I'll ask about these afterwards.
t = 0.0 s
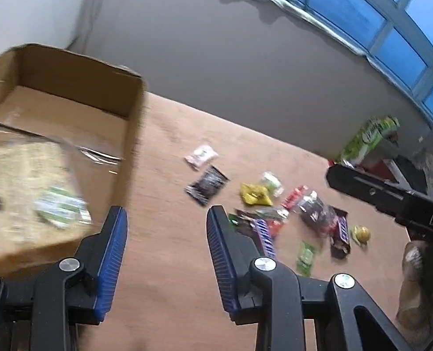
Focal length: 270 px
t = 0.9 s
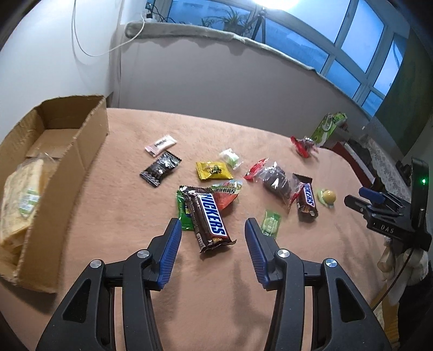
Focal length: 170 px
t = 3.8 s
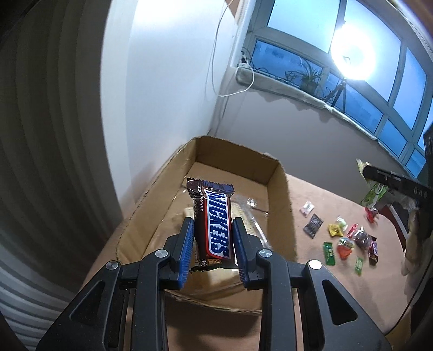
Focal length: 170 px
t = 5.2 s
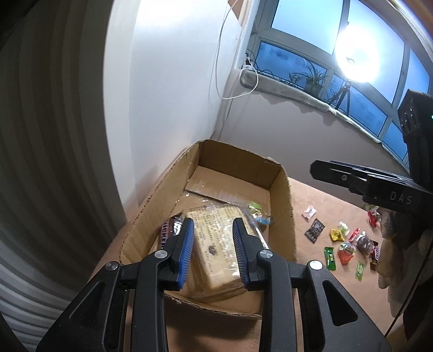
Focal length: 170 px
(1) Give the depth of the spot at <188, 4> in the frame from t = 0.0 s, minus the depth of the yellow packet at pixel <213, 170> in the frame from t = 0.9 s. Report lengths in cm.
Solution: 40.7 cm.
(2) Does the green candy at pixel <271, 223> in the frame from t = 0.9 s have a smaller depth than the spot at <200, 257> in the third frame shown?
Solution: No.
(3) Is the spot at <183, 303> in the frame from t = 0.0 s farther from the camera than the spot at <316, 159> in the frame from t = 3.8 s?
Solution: No.
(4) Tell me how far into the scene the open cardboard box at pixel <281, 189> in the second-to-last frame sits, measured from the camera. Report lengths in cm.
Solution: 25.3 cm.
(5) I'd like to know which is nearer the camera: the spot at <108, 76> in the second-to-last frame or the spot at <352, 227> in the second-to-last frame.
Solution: The spot at <108, 76> in the second-to-last frame.
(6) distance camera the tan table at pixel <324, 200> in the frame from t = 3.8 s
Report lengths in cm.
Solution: 34.4 cm.
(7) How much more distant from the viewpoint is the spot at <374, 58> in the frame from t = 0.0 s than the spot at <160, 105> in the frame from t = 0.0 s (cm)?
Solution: 119.2 cm.
